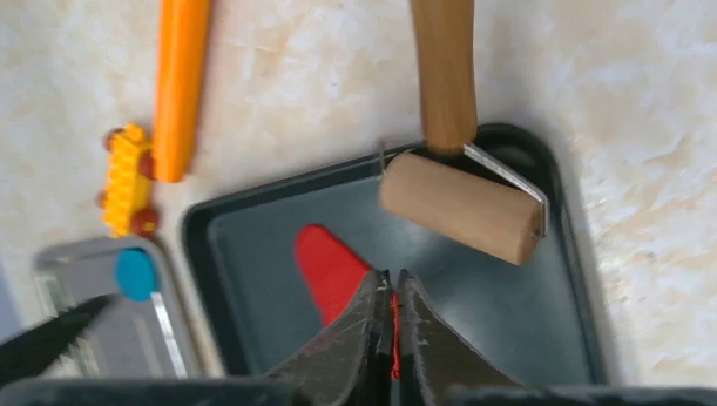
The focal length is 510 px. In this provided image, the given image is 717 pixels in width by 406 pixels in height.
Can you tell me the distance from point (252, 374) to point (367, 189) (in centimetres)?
23.8

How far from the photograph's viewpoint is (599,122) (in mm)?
284

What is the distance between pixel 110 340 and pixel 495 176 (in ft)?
1.70

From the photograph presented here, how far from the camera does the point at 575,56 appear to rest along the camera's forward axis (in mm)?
284

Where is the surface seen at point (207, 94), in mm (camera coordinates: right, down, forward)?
(-128, -93, 449)

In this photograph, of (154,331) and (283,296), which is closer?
(283,296)

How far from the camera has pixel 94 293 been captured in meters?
0.62

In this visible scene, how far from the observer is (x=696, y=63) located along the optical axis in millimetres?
252

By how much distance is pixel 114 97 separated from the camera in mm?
518

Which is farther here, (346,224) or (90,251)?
(90,251)

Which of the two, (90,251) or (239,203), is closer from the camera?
(239,203)

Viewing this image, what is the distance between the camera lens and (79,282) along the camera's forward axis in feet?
2.06

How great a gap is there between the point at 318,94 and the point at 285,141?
50 mm

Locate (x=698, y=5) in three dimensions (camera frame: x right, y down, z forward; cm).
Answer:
(17.7, -10.3, 24.6)

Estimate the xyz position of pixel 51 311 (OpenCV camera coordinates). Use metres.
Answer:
(-0.388, 0.138, 0.678)

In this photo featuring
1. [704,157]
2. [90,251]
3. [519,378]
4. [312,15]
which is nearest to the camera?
[704,157]

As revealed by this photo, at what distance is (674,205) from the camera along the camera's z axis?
0.27 m

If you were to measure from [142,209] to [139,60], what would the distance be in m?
0.14

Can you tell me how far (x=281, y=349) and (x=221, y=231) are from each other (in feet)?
0.40

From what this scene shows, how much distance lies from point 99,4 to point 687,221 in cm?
52.4

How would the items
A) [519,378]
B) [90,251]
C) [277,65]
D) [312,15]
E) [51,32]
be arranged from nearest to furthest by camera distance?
[519,378]
[312,15]
[277,65]
[51,32]
[90,251]

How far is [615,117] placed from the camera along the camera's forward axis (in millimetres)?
279

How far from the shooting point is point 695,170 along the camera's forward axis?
26.2 centimetres
